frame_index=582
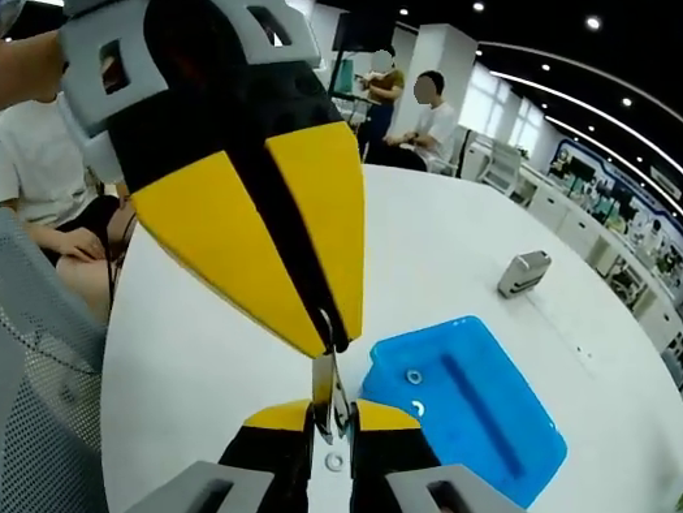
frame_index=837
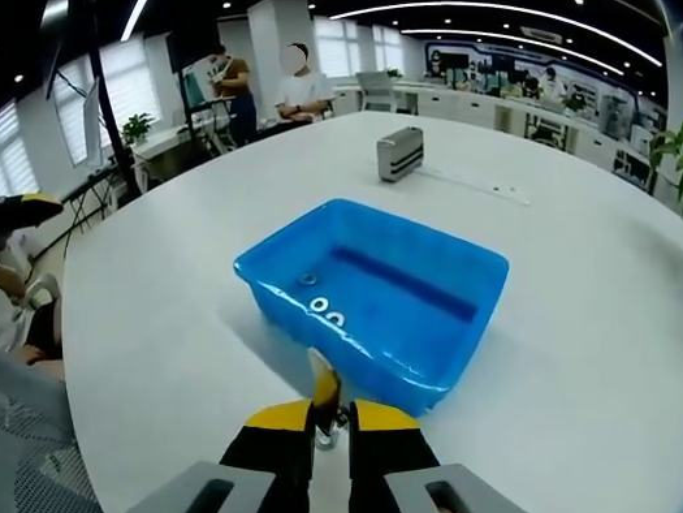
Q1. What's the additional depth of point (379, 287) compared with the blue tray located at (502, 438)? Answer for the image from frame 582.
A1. 14.6 cm

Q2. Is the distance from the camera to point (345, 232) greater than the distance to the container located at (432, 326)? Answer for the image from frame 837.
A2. Yes

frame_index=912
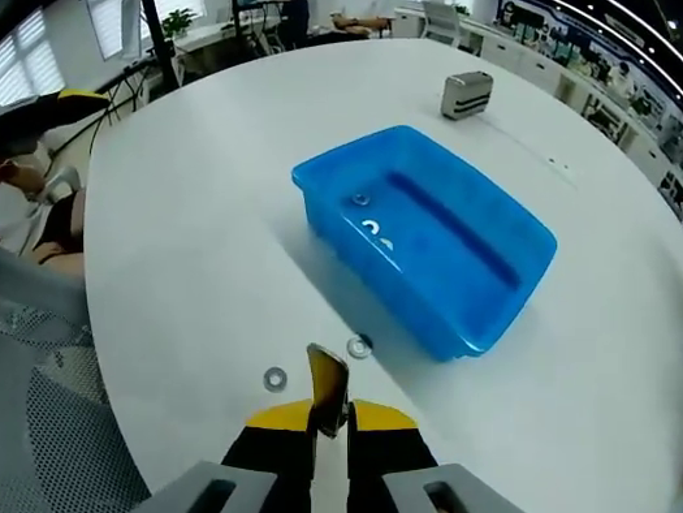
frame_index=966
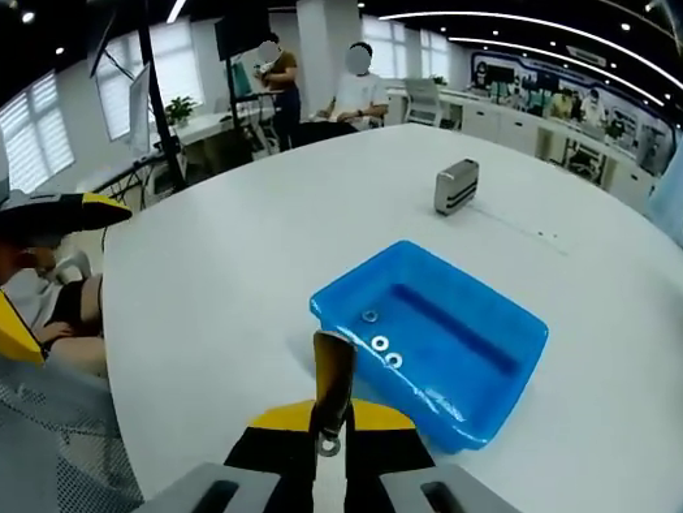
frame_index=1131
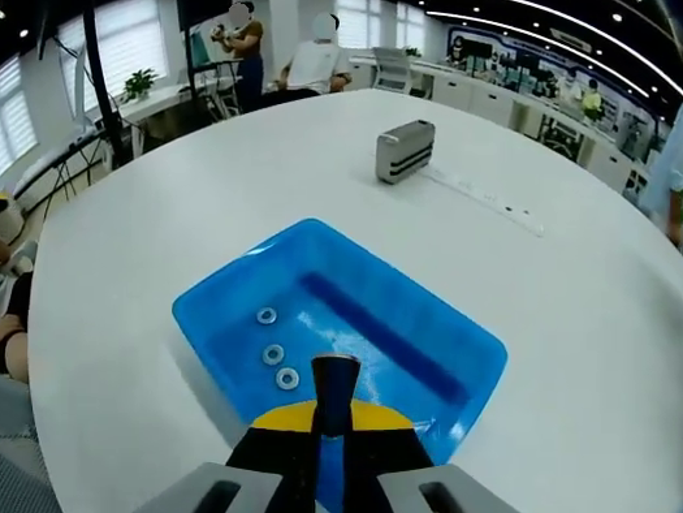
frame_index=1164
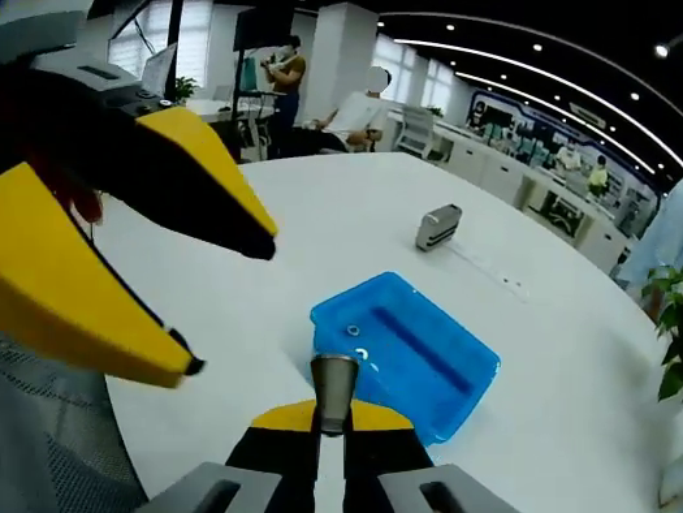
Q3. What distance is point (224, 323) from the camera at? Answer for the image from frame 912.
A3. 17.5 cm

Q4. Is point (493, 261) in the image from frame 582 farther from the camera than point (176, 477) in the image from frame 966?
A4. Yes

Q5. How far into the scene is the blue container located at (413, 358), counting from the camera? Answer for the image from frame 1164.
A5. 28.0 cm

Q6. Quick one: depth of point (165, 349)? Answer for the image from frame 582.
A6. 18.8 cm

